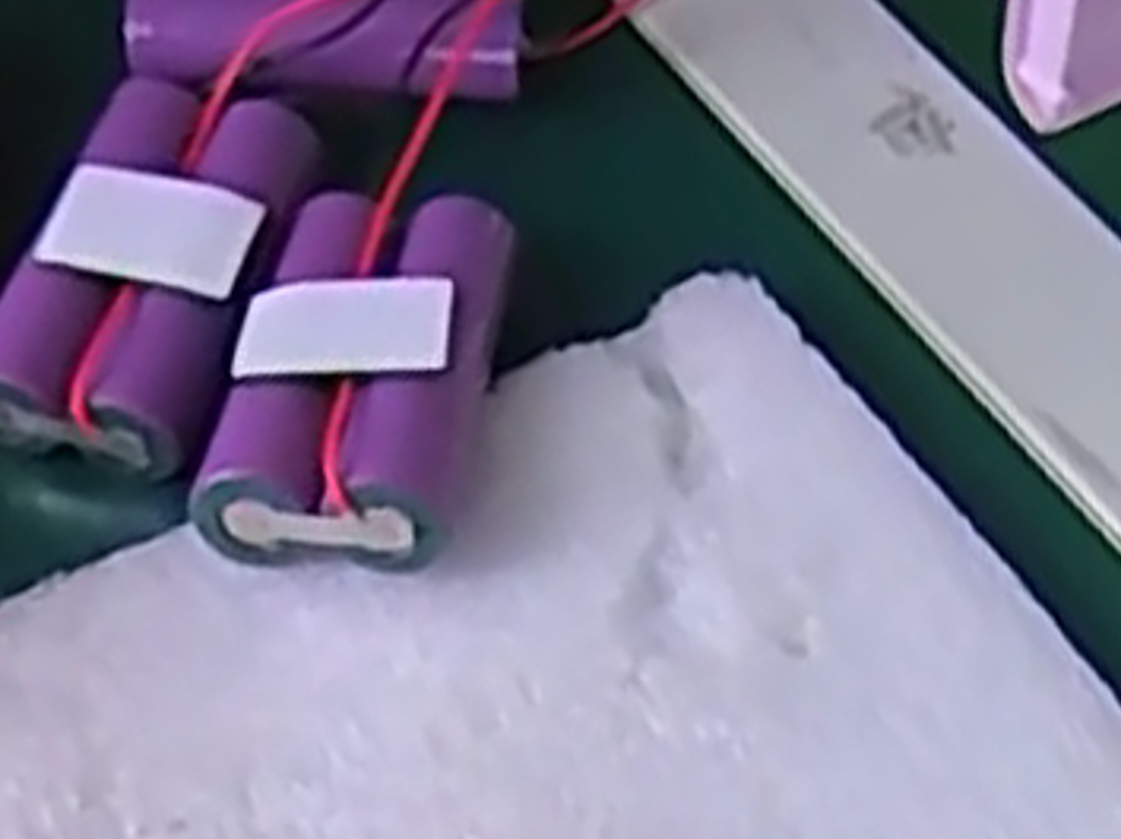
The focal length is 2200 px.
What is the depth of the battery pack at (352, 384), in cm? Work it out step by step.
Endpoints: (355, 192), (260, 565)
Actual span ≈ 5.7 cm
Span in pixels = √((355 - 260)² + (565 - 192)²) = 385 px
Depth = focal length · actual span / span in pixels = 2200 · 5.7 / 385 = 32.6 cm
